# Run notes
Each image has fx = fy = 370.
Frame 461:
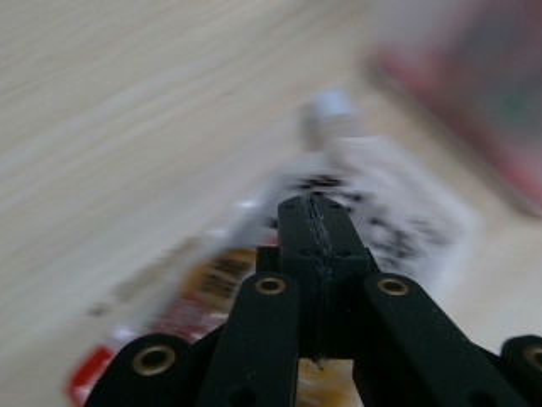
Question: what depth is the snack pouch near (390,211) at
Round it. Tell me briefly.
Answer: The depth of the snack pouch near (390,211) is 17 centimetres.

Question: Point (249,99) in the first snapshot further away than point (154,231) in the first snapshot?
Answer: Yes

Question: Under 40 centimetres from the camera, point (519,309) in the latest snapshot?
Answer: Yes

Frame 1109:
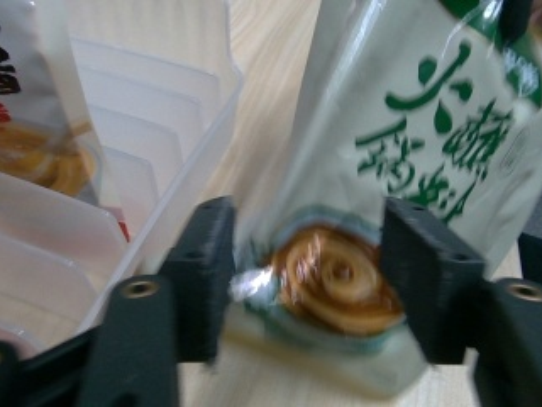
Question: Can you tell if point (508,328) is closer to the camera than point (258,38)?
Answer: Yes

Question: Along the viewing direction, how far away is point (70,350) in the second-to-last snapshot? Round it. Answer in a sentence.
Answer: Point (70,350) in the second-to-last snapshot is at a depth of 14 centimetres.

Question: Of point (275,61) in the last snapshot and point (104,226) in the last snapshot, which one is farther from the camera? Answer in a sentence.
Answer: From the camera's viewpoint, the farther of point (104,226) in the last snapshot and point (275,61) in the last snapshot is point (275,61) in the last snapshot.

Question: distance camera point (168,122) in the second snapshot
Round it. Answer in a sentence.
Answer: The z-distance from the camera to point (168,122) in the second snapshot is 27 centimetres.

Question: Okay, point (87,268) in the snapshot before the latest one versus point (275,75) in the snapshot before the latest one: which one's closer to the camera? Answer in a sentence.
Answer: Of point (87,268) in the snapshot before the latest one and point (275,75) in the snapshot before the latest one, the lower depth value goes to point (87,268) in the snapshot before the latest one.

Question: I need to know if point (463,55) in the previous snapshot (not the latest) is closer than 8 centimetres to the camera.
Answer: No

